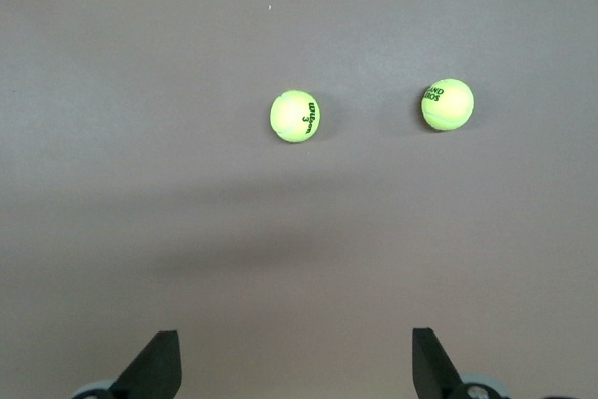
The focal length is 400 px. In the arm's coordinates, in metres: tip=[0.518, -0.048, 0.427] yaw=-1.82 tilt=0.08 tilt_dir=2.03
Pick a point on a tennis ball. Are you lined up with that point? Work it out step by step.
Tennis ball: at (448, 100)
Going straight down, the gripper lands at: (329, 183)
Offset right in the image ~ 0.155 m
Offset up in the image ~ 0.115 m
Image right, in the arm's axes = (cos(yaw), sin(yaw)) = (cos(-1.82), sin(-1.82)) = (-0.247, -0.969)
Image up, in the arm's axes = (-sin(yaw), cos(yaw)) = (0.969, -0.247)
Move = offset right * image right + offset up * image up = 0.155 * (-0.247, -0.969) + 0.115 * (0.969, -0.247) = (0.073, -0.179) m
Goal = tip + move = (0.518, -0.048) + (0.073, -0.179) = (0.591, -0.227) m
Distance to move = sqrt(0.073**2 + (-0.179)**2) = 0.193 m
Lined up (within 0.02 m)? 0.193 >= 0.02, so no
